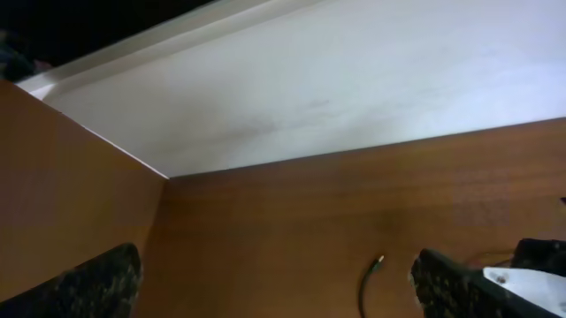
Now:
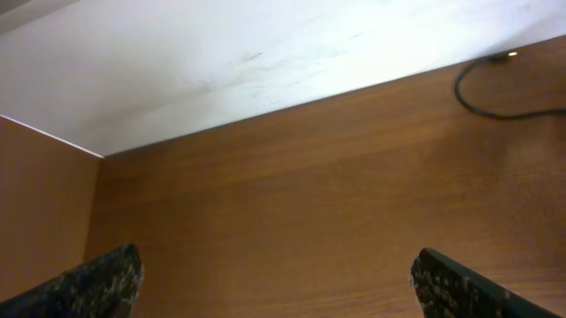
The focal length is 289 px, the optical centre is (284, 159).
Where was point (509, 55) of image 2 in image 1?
out of view
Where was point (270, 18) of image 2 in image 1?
[343, 70]
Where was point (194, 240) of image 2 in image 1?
[242, 271]
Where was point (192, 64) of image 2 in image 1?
[264, 105]
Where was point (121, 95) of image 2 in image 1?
[197, 127]
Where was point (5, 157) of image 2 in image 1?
[95, 171]
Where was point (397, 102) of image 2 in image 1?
[463, 158]
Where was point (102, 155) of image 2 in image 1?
[167, 177]
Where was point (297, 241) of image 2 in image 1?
[346, 289]
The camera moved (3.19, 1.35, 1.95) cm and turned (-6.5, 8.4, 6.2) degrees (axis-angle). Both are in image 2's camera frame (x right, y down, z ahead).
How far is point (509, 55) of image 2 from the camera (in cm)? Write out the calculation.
Match in image 1: out of view, so can't triangulate
Estimated depth ≈ 54.7 cm
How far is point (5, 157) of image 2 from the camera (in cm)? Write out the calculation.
Match in image 1: (95, 171)
Lens distortion: small
With the camera's turn undone = (95, 171) rotated by (6.5, -8.4, -6.2) degrees = (29, 163)
Parallax in x = 29 − 5 = 24 px
Pixels from centre = 29 − 284 = -255 px
Depth = (focal length × move right − pixels from centre × move ahead) ÷ parallax = (289 × 3.19 − (-255) × 1.95) ÷ 24 = (921.91 − (-497.25)) ÷ 24 = 1419.16 ÷ 24 = 59.1 cm
